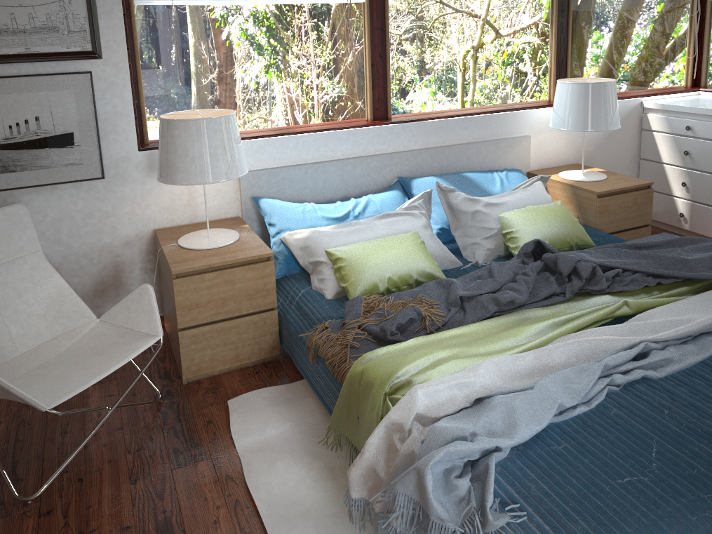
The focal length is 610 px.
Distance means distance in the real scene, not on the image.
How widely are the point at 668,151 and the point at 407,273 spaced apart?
245 centimetres

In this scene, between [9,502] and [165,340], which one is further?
[165,340]

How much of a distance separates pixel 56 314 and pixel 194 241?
0.62 meters

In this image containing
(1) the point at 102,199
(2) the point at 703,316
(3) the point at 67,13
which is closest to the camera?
(2) the point at 703,316

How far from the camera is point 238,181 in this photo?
10.3 ft

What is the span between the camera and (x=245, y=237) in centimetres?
287

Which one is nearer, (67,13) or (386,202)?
(67,13)

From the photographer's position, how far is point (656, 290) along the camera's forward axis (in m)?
2.53

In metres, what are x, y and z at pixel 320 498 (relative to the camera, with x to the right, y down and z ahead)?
(-0.11, 0.71, 2.08)

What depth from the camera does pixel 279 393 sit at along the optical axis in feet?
8.53

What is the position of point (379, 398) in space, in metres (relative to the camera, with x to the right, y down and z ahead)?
(0.07, 0.40, 1.99)

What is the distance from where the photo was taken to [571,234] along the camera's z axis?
10.1 feet

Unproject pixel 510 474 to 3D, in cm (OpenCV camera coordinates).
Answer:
(40, 53, 171)

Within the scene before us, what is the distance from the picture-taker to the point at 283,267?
2.97 meters

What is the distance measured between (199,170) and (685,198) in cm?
323

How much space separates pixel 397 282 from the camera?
8.81 feet

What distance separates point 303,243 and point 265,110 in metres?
0.83

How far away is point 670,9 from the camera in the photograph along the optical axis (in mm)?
4175

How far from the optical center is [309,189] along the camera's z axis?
329 cm

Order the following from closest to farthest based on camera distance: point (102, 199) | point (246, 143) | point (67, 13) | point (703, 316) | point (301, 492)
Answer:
point (301, 492) → point (703, 316) → point (67, 13) → point (102, 199) → point (246, 143)

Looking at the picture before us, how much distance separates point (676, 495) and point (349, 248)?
154cm

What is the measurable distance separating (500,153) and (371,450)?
2.42 m

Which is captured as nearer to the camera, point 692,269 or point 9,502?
point 9,502
